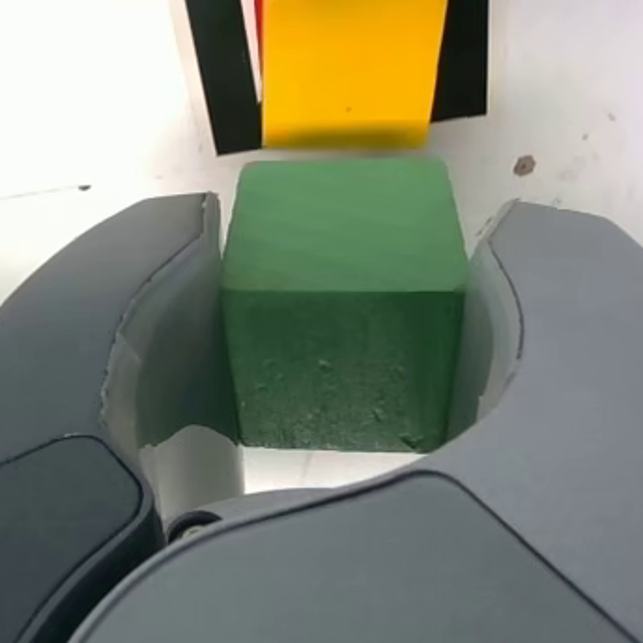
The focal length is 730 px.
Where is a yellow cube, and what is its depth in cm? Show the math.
Pixel: (354, 17)
Edge pixels: (264, 49), (438, 49)
Apparent size = 438 - 264 = 174 px
Actual size ≈ 3.9 cm
Distance = focal length * actual size / apparent size = 730 * 3.9 / 174 = 16.4 cm
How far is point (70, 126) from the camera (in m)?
0.265
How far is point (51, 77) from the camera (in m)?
0.255
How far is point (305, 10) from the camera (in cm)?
15.9
